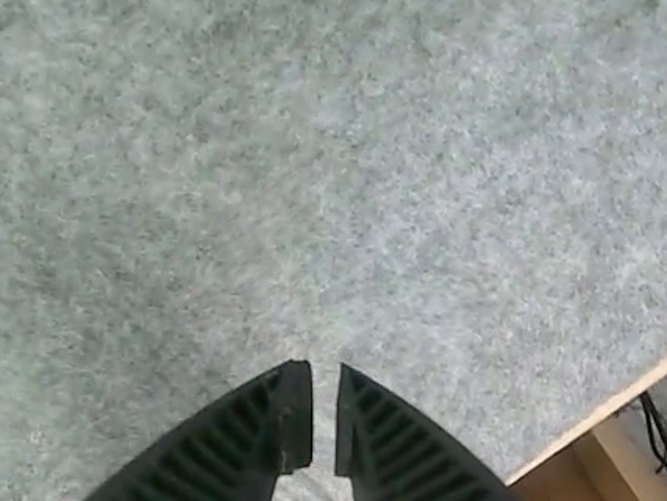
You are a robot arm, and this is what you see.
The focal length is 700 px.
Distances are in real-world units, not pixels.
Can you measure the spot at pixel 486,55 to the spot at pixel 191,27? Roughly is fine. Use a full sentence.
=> The real-world distance between the spot at pixel 486,55 and the spot at pixel 191,27 is approximately 9 cm.
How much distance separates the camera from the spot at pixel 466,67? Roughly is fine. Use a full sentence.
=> From the viewpoint of this photo, the spot at pixel 466,67 is 21 cm away.
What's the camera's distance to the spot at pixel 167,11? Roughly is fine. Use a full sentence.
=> The range from the camera to the spot at pixel 167,11 is 20 cm.
